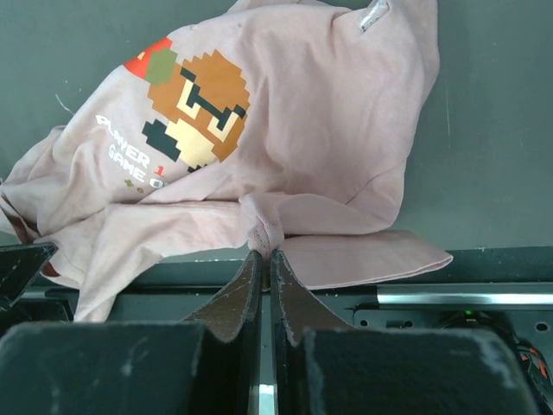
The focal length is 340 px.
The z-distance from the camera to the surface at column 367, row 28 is 213 mm.
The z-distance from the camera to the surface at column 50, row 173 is 392 mm.
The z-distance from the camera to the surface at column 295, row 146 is 267 mm.
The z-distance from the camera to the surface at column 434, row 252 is 221 mm.
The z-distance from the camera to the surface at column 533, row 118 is 242 mm.
